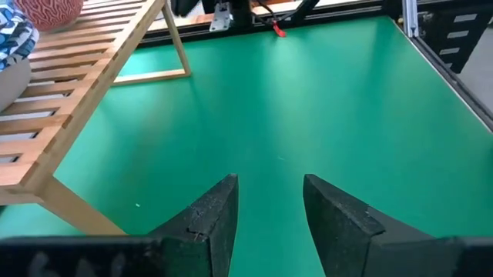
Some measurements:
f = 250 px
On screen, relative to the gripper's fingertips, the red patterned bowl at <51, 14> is higher.
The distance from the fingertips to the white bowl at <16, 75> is 25 cm.
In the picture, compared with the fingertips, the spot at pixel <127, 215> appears lower.
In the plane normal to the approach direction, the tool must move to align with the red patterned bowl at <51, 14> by 28 cm left and 10 cm up.
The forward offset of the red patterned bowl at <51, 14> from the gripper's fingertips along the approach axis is 27 cm.
